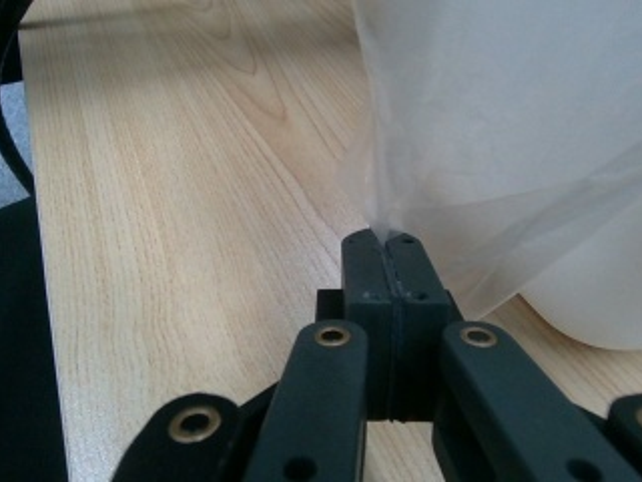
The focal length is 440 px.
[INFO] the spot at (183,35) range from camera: 238 mm
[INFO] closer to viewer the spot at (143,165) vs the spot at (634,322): the spot at (634,322)
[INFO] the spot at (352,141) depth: 175 mm
